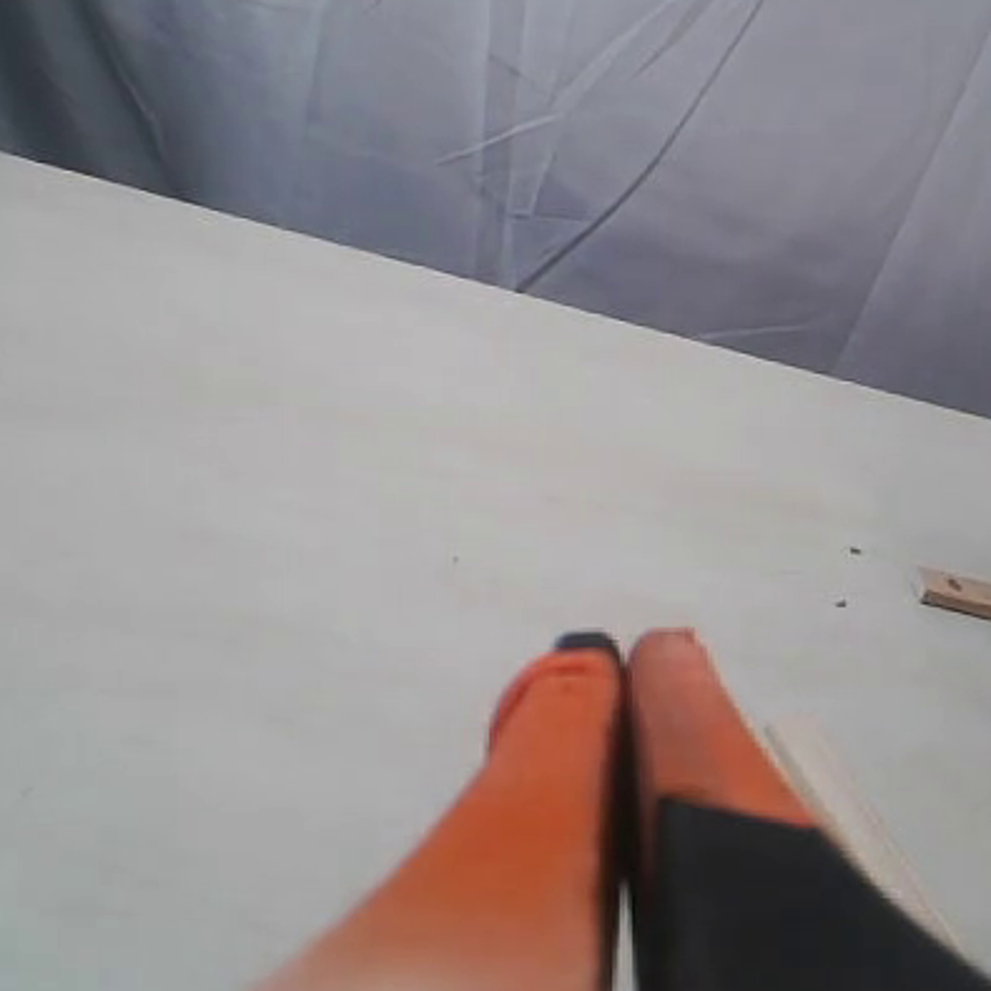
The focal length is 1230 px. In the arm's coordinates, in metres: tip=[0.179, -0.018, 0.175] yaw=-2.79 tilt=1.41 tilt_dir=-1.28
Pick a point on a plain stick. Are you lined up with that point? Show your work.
Plain stick: at (861, 824)
Spot straight below the gripper: below the image
Gap right in the image ≈ 0.161 m
Gap up in the image ≈ 0.200 m
Image right, in the arm's axes = (cos(yaw), sin(yaw)) = (cos(-2.79), sin(-2.79)) = (-0.939, -0.344)
Image up, in the arm's axes = (-sin(yaw), cos(yaw)) = (0.344, -0.939)
Move = gap right × image right + gap up × image up = 0.161 × (-0.939, -0.344) + 0.200 × (0.344, -0.939) = (-0.082, -0.243) m
New position = tip + move = (0.179, -0.018) + (-0.082, -0.243) = (0.097, -0.261) m
Distance to move = √((-0.082)² + (-0.243)²) = 0.256 m
Lined up (within 0.02 m)? 0.256 ≥ 0.02, so no
